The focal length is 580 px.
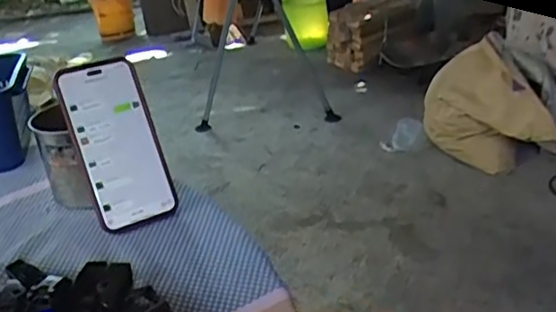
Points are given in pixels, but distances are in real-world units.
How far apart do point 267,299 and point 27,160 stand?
0.40 m

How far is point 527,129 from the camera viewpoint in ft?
6.82

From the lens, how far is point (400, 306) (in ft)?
5.25

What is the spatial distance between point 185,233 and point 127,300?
11.2 cm

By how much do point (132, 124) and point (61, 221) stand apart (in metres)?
0.12

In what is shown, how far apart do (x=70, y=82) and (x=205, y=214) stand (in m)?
0.18

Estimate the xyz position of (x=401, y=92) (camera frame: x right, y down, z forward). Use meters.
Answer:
(0.600, -0.307, 2.832)

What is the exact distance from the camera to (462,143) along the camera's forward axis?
226.1 cm

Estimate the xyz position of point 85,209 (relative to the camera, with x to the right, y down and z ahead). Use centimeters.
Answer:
(-19.1, 5.3, 57.8)

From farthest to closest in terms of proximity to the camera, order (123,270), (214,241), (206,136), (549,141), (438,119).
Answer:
1. (206,136)
2. (438,119)
3. (549,141)
4. (214,241)
5. (123,270)

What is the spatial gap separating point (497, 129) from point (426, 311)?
2.769 ft

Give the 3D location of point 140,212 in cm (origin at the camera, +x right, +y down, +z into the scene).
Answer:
(-13.1, 5.3, 55.6)

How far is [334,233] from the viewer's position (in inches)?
75.10

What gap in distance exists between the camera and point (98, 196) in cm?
54.5

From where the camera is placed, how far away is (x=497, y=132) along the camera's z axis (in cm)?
216.7

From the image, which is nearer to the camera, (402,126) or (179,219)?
(179,219)

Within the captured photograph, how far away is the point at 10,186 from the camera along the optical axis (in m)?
0.65

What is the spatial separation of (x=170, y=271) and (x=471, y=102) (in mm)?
1885

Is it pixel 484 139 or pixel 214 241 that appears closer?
pixel 214 241

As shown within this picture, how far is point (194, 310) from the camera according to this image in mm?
445

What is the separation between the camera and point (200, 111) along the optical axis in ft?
9.66

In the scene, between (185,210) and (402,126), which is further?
(402,126)

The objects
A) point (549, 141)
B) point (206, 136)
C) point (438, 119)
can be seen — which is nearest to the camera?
point (549, 141)
